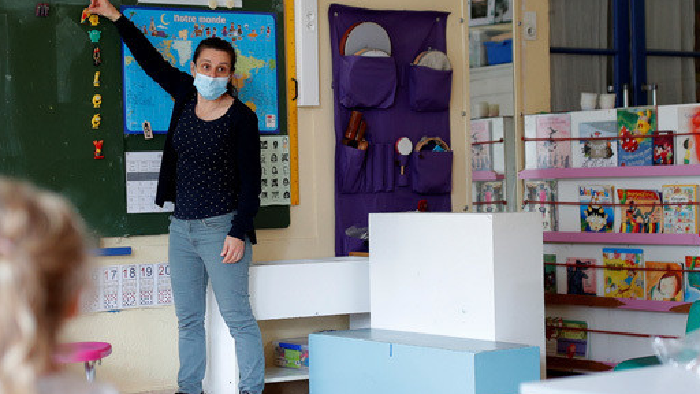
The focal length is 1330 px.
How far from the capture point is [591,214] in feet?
21.6

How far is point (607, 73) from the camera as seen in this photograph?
26.4ft

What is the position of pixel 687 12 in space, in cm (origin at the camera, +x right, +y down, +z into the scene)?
(217, -118, 856)

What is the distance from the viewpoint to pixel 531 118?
6.89 m

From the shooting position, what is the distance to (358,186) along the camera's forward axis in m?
6.45

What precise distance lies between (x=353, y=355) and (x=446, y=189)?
1386mm

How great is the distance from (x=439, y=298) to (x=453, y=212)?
2.04 feet

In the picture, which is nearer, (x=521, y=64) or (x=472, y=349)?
(x=472, y=349)

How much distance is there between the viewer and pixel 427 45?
22.0 ft

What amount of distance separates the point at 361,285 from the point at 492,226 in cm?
94

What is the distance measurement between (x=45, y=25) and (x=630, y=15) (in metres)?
3.98

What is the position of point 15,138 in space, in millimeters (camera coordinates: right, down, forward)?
(-1393, -241, 5578)

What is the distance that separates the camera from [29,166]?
221 inches

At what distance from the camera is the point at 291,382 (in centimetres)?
645

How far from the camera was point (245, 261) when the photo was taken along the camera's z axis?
5.61 metres

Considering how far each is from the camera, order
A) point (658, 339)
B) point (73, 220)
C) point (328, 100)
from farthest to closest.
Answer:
point (328, 100) → point (658, 339) → point (73, 220)

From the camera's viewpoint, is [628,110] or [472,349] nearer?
[472,349]

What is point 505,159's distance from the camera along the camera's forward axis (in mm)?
6891

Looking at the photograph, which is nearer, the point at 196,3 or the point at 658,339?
the point at 658,339

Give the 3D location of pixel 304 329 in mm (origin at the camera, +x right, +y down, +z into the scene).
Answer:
(-218, 630, 6335)

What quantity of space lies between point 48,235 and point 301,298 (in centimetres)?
439

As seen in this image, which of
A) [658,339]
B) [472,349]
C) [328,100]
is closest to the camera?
[658,339]

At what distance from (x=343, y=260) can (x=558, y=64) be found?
237 cm
